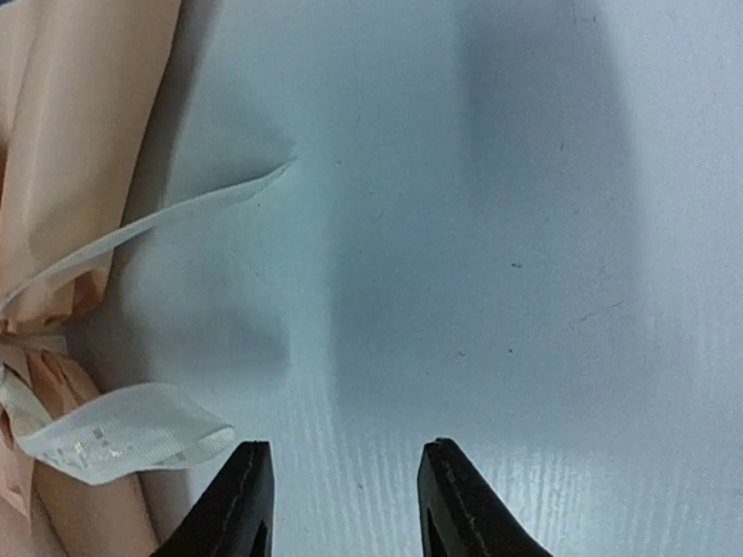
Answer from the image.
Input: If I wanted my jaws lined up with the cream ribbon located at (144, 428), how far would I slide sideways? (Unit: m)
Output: left by 0.055 metres
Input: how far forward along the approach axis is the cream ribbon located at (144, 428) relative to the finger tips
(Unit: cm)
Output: 1.7 centimetres
